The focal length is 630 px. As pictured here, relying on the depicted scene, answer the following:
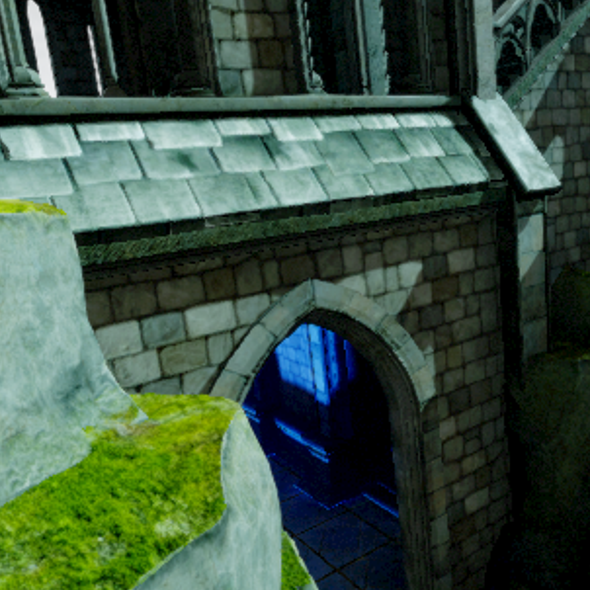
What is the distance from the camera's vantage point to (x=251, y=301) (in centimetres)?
690

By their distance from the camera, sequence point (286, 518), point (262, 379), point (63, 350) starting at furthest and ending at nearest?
1. point (262, 379)
2. point (286, 518)
3. point (63, 350)

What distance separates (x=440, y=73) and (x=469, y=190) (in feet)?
6.43

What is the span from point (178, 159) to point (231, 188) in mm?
591

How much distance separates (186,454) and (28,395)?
0.67 metres

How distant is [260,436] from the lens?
604 inches

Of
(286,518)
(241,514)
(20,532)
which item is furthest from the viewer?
(286,518)

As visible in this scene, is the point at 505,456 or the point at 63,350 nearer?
the point at 63,350

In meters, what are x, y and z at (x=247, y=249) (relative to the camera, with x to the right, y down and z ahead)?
(-0.46, -0.49, 6.77)

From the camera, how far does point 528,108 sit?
35.0ft

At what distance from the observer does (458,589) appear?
9057mm

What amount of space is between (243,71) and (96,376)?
5185mm

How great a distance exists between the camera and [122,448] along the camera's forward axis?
9.42 feet

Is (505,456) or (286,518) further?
(286,518)

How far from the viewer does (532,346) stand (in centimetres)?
883

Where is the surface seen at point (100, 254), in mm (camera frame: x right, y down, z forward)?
(-1683, -360, 5919)

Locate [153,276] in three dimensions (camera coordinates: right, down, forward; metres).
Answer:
(-1.33, -0.18, 6.36)

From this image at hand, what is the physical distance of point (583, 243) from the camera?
39.0ft

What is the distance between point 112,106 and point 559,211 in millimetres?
8428

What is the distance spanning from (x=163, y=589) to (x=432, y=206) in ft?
20.7

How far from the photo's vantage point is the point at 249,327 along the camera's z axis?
6926mm

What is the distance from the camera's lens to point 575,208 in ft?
38.1

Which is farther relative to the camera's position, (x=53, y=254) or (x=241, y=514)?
(x=53, y=254)
